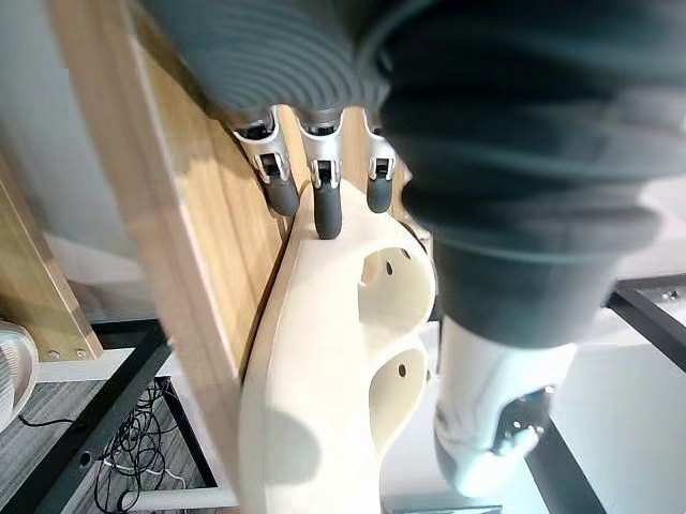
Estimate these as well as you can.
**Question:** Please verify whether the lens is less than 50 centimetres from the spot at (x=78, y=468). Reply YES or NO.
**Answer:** YES

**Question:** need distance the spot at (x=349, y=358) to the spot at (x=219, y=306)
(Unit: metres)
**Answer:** 0.037 metres

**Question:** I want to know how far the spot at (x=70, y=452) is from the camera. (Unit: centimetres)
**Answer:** 22.4 centimetres

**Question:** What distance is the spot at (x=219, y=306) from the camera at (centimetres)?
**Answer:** 7.3 centimetres

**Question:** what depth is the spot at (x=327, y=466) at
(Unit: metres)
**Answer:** 0.066 metres

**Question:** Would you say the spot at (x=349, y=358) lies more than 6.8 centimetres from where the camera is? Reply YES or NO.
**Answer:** YES

